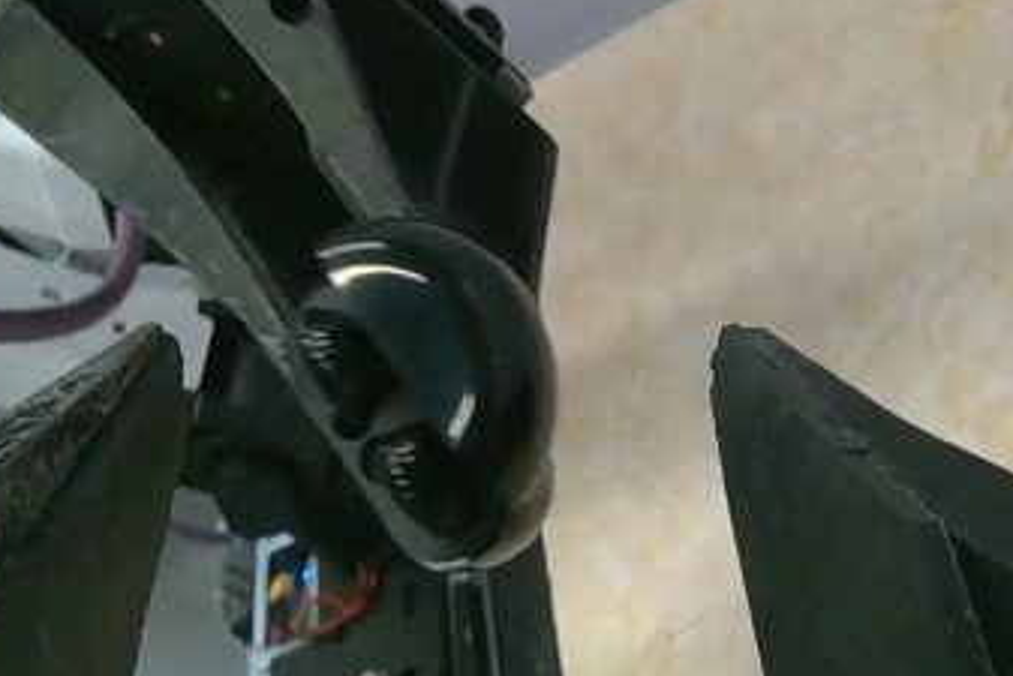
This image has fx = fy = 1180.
> Sanity check: how long is the case at (431, 386) really? Roughly is fine. Tell me briefly.
Roughly 49 millimetres.
